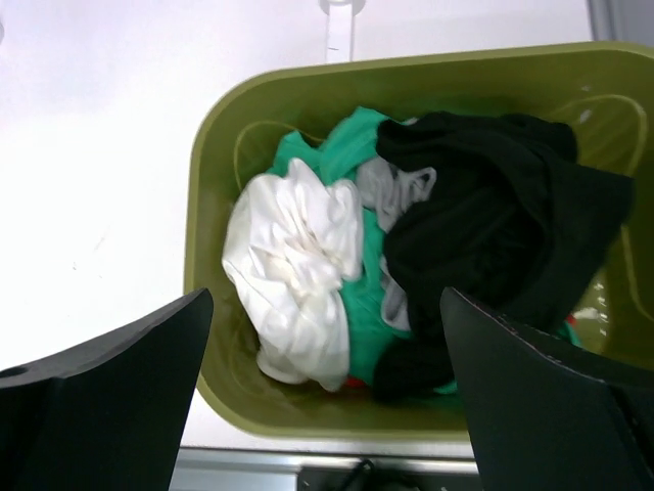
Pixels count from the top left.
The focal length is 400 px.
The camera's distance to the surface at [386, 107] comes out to 0.358 m.
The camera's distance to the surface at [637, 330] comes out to 0.344 m.
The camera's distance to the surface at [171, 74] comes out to 0.531 m.
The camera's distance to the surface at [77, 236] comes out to 0.501 m.
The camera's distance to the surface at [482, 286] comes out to 0.268 m.
